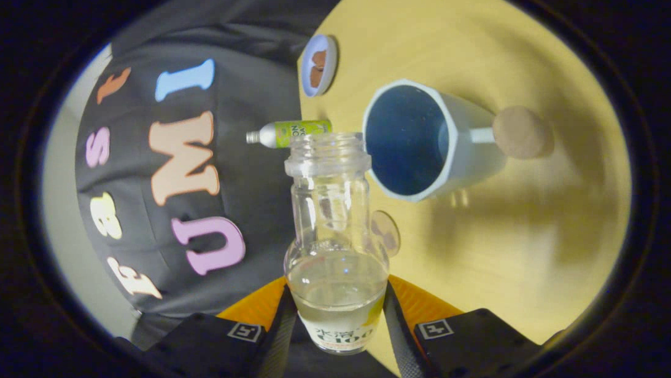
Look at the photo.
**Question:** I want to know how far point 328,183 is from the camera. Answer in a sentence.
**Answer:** The camera is 8.7 centimeters from point 328,183.

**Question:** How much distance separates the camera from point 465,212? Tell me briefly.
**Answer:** Around 18.6 centimeters.

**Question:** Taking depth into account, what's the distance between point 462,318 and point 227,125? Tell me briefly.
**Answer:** Around 82.0 centimeters.

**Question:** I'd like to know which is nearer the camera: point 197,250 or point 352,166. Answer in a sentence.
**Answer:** Point 352,166 is nearer.

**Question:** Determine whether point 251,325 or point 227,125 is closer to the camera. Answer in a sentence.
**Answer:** It looks like point 251,325 is nearer.

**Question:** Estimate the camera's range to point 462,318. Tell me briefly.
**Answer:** 6.0 centimeters from the camera.

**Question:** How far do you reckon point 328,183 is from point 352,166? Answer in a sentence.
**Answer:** It comes to 1.3 centimeters.

